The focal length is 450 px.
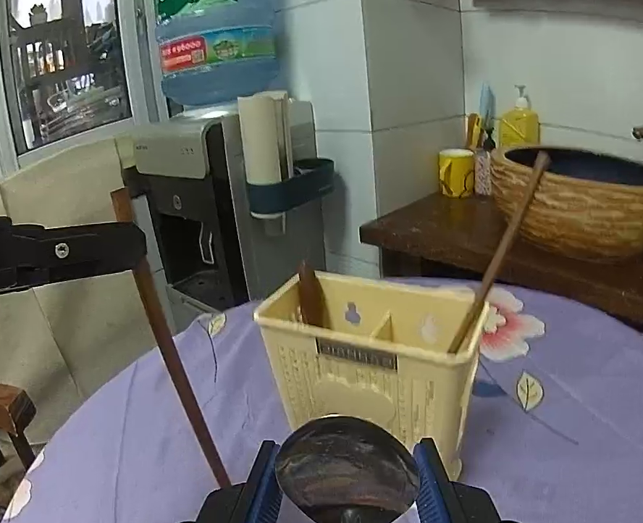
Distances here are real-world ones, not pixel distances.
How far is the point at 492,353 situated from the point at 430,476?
0.41 m

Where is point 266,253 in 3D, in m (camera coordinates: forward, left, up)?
(0.953, 0.118, 0.018)

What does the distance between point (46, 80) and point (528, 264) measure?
1150 millimetres

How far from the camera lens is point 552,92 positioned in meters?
0.93

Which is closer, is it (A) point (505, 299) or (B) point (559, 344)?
(B) point (559, 344)

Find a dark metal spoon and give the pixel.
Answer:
[347,476]

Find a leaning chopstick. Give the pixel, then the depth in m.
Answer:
(497, 264), 0.265 m

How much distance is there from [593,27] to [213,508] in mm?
1137

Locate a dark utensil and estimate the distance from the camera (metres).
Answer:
(311,295), 0.332 metres

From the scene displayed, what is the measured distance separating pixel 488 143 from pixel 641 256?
0.46m

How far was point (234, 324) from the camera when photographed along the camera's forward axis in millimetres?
567

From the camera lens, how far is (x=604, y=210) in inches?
22.84

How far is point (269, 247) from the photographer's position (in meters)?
0.96

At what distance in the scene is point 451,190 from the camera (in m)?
1.03

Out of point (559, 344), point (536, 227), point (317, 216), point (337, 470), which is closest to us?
point (337, 470)

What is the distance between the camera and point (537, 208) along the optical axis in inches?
26.02

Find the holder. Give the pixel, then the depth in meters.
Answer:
(373,371), 0.256 meters

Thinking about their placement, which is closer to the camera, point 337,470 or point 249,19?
point 337,470

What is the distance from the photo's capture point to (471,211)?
3.040 feet

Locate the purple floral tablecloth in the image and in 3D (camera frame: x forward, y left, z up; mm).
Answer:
(604, 450), at (306, -249, -157)

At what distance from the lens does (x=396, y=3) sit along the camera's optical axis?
0.83 metres

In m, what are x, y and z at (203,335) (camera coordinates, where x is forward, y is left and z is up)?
(0.555, 0.154, -0.092)
